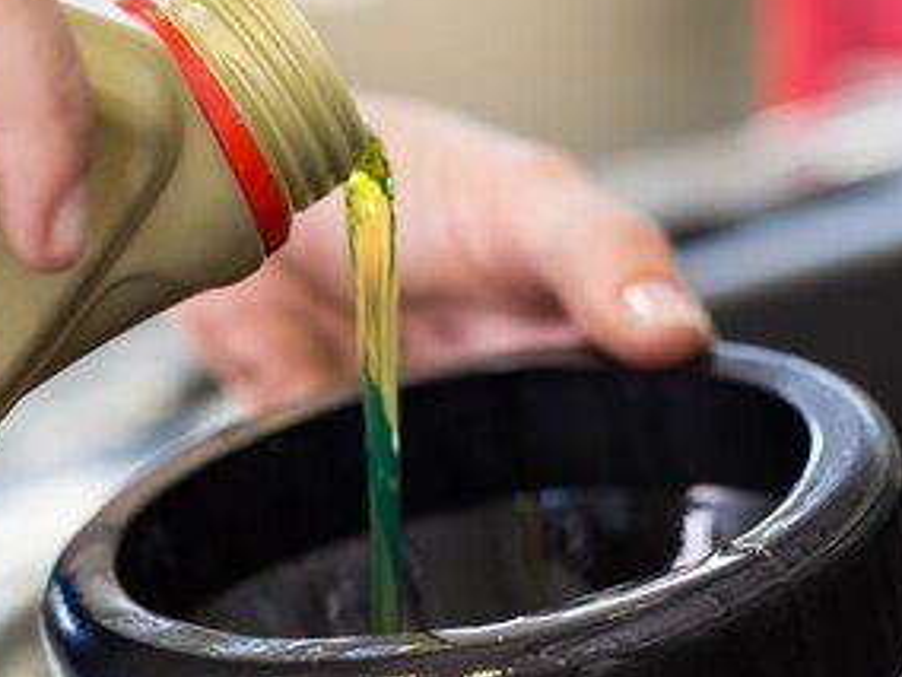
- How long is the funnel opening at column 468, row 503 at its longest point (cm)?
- 11.4 centimeters, roughly.
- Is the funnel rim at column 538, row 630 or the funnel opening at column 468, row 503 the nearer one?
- the funnel rim
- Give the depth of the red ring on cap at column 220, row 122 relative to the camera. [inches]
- Maybe 20.7 inches.
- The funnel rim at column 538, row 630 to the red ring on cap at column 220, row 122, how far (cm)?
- Just about 9.6 centimeters.
